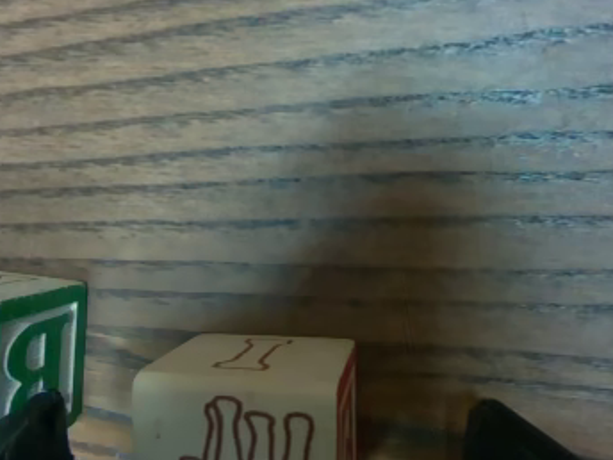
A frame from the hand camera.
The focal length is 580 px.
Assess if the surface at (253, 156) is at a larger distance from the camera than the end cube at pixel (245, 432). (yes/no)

yes

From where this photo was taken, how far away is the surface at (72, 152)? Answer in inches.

4.6 in

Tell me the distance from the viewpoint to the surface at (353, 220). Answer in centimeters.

10.7 cm

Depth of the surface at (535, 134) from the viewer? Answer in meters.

0.101 m

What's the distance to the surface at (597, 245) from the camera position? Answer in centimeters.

10.0 cm

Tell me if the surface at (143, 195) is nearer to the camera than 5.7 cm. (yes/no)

no

